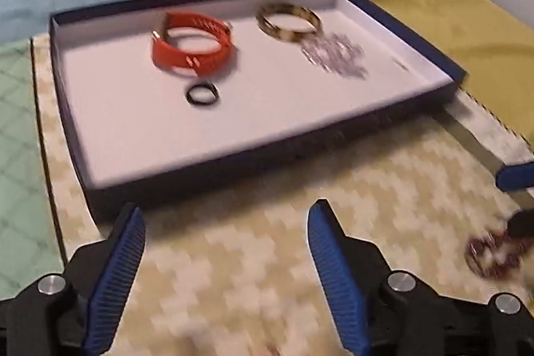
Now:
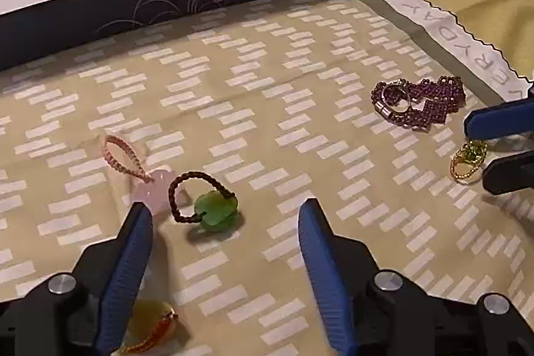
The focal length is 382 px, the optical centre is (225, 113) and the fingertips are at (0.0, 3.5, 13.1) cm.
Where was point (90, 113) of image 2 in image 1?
[225, 285]
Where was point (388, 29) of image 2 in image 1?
[475, 170]
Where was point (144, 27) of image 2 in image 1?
[260, 175]
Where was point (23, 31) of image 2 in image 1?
[144, 188]
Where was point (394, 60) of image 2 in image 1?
[482, 208]
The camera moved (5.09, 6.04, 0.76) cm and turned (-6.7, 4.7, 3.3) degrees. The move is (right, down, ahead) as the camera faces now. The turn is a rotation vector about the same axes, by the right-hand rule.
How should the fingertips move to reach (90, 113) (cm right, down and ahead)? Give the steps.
Same point in image 1: (225, 285)
Lens distortion: too large to triangulate
Depth by eye: about 16.4 cm
Right of the camera: about -6.1 cm
Down from the camera: about 0.0 cm
From the fingertips = (right, down, depth) - fingertips = (-6.1, 0.0, 16.4) - (0.0, 3.5, 13.1) = (-6.1, -3.5, 3.3) cm
Would closing now pinch that exact spot? no
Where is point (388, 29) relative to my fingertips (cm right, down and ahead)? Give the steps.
Same point in image 1: (475, 170)
Lens distortion: too large to triangulate
Depth by eye: about 24.3 cm
Right of the camera: about 11.3 cm
Down from the camera: about -5.8 cm
From the fingertips = (right, down, depth) - fingertips = (11.3, -5.8, 24.3) - (0.0, 3.5, 13.1) = (11.3, -9.3, 11.2) cm
Would closing now pinch that exact spot? no
